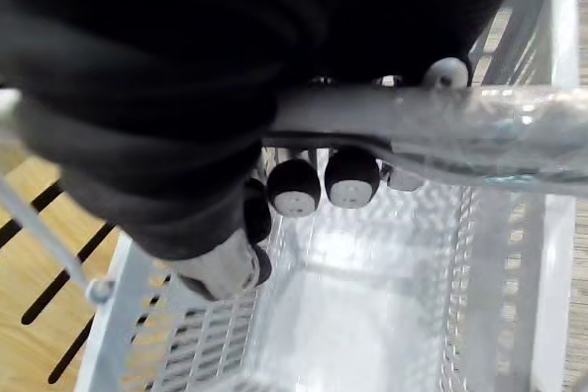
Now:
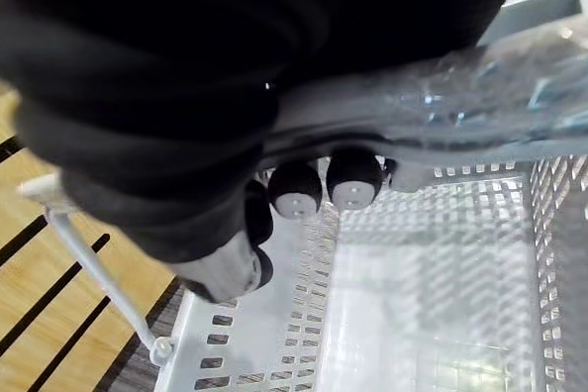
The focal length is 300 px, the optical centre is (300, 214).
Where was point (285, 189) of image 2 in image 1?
on the gripper
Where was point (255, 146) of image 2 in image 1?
on the gripper
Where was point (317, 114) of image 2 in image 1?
on the gripper
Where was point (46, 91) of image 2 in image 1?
on the gripper
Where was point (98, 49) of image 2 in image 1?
on the gripper
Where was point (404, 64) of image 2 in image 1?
on the gripper
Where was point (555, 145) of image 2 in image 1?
on the gripper
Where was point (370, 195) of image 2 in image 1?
on the gripper
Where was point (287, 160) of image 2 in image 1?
on the gripper
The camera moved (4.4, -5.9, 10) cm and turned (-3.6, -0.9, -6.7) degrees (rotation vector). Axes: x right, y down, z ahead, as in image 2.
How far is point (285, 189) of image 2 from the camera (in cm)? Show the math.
In image 1: it moves with the camera, so can't triangulate
Depth ≈ 9.5 cm
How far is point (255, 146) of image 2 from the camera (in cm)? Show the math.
In image 1: it moves with the camera, so can't triangulate
Depth ≈ 6.4 cm
